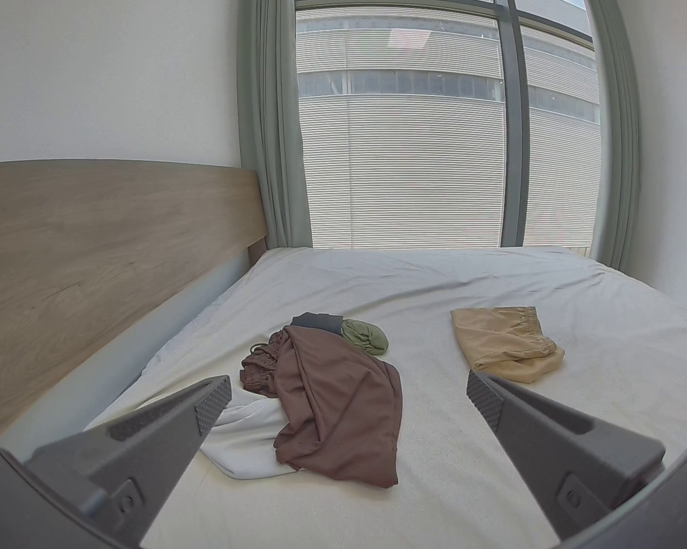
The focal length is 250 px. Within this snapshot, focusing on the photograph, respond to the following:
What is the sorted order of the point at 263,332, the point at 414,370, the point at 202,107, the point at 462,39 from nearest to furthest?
the point at 414,370
the point at 263,332
the point at 202,107
the point at 462,39

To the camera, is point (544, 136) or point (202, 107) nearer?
point (202, 107)

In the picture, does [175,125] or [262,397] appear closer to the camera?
[262,397]

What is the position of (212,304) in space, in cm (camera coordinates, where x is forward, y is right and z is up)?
(84.2, -46.5, -11.4)

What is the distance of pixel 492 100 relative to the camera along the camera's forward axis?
128.1cm

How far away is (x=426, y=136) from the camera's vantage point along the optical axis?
1.38 meters

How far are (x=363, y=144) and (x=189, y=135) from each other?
0.98m

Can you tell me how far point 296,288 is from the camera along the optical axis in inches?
37.53

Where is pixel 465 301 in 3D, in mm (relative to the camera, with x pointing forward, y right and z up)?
(809, 412, -96)

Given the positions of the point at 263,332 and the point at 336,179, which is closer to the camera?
the point at 263,332

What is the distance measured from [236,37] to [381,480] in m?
1.90

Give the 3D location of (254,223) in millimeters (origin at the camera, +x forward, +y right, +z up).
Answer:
(1302, -481, 272)

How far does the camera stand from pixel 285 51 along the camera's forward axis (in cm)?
105.7

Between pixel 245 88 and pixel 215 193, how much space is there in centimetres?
76.6

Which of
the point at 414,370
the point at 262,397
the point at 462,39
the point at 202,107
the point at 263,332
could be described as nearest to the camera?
the point at 262,397

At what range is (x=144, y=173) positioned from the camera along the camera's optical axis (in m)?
0.54

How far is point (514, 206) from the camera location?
4.703ft

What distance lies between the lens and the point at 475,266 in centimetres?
113.9

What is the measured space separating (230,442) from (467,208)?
66.59 inches

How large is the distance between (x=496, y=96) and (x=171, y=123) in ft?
6.05

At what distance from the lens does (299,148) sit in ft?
4.23

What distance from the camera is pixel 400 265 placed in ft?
3.87

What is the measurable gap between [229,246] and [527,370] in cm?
110.1
